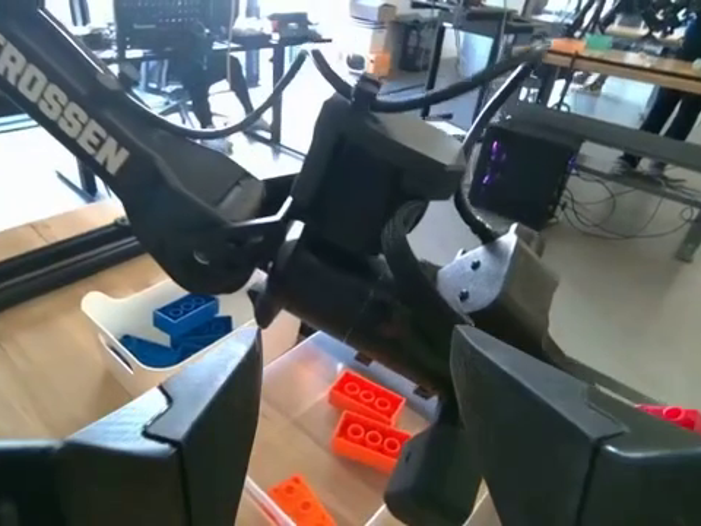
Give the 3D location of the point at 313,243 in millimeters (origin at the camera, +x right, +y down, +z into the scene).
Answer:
(-20, -10, 251)

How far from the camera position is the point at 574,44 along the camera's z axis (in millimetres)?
2779

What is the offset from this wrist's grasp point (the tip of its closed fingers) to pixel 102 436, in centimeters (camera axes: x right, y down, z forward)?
(-3.4, 0.3, -5.3)

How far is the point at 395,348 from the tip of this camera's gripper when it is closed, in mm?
154

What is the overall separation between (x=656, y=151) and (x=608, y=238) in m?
0.525

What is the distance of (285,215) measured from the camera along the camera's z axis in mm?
247

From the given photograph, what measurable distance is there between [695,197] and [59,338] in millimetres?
3424

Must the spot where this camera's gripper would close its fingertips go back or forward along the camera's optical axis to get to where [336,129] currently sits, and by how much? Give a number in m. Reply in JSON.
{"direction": "forward", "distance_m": 0.116}

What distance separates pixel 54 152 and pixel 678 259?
3.818m

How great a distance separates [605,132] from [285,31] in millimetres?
1906

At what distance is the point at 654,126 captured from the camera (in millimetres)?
3097

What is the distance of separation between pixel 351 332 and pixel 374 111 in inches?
4.59

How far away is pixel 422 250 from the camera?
2473 millimetres

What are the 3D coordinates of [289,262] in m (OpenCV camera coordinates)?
(-0.033, 0.000, 0.253)

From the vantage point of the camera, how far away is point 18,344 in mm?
476

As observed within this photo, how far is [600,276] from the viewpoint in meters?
2.468

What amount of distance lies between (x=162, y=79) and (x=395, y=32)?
336.0 centimetres

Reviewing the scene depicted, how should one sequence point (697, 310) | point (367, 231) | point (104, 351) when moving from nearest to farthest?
point (367, 231), point (104, 351), point (697, 310)

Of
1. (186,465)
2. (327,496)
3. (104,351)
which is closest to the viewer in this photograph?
(186,465)

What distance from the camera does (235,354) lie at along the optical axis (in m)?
0.087

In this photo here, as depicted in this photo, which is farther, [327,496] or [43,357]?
[43,357]

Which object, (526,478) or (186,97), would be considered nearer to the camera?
(526,478)

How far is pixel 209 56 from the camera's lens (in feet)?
7.984

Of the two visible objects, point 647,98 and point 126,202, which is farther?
point 647,98

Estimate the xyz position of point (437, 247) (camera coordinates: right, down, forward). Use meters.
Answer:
(0.449, -0.080, 2.517)

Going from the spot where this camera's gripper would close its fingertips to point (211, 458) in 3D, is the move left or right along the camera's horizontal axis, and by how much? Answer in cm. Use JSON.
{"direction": "left", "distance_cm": 2.4}

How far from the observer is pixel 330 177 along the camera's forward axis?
0.771 feet
